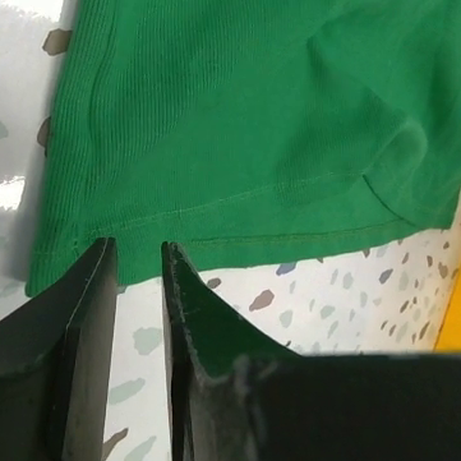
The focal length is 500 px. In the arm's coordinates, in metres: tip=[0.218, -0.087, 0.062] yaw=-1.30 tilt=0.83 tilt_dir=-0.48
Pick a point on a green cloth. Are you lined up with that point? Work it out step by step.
Green cloth: pixel (272, 78)
Where the gripper would land if it went straight down: (62, 201)
Gap right in the picture ≈ 0.115 m
Gap up in the picture ≈ 0.040 m
Picture right, in the arm's axes = (cos(yaw), sin(yaw)) = (cos(-1.30), sin(-1.30)) = (0.267, -0.964)
Picture up, in the arm's axes = (-sin(yaw), cos(yaw)) = (0.964, 0.267)
Move = gap right · picture right + gap up · picture up = 0.115 · (0.267, -0.964) + 0.040 · (0.964, 0.267) = (0.069, -0.100) m
Target = tip + move = (0.218, -0.087) + (0.069, -0.100) = (0.287, -0.187) m
Distance to move = √(0.069² + (-0.100)²) = 0.121 m
Lined up (within 0.02 m)? 0.121 ≥ 0.02, so no
